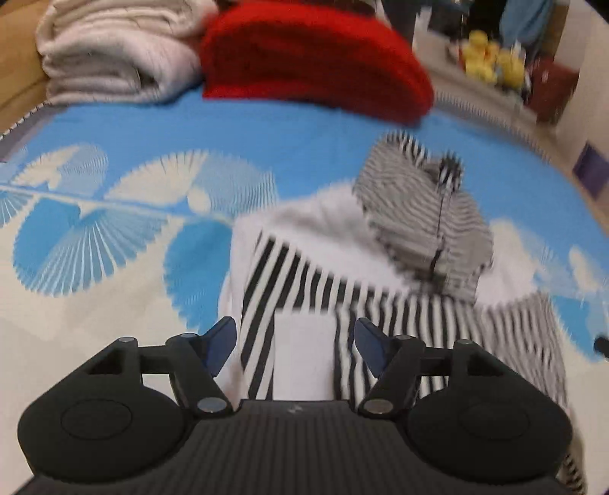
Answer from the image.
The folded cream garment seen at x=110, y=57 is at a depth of 17.3 in.
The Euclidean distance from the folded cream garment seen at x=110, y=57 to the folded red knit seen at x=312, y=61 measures 19.5 in.
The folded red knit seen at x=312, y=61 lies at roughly 19.4 in from the camera.
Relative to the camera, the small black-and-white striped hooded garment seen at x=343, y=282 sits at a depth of 11.7 in.
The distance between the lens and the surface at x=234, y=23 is 16.5 in.
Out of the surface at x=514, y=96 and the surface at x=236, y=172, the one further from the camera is the surface at x=514, y=96.
